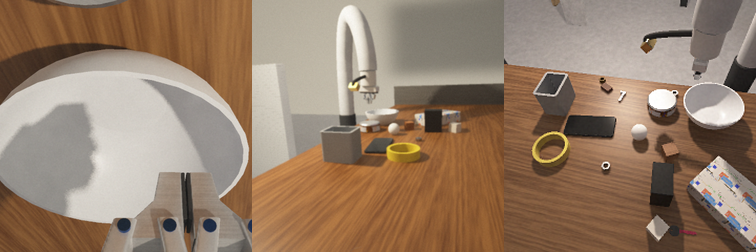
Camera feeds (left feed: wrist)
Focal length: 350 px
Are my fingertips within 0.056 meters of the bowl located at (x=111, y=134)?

no

